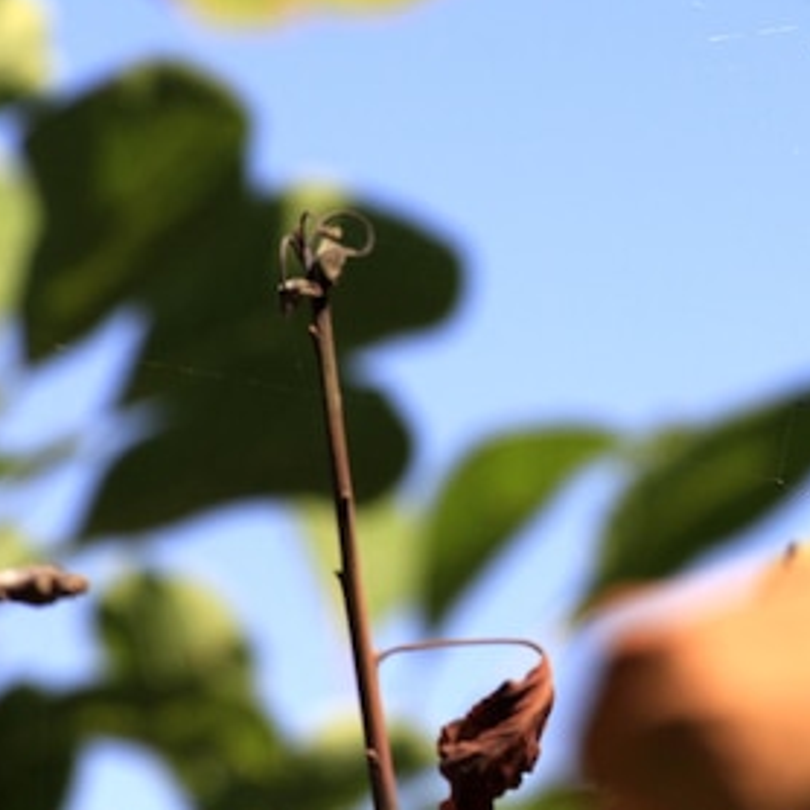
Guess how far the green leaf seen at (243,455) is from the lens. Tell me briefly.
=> The green leaf seen at (243,455) lies at roughly 84.3 cm from the camera.
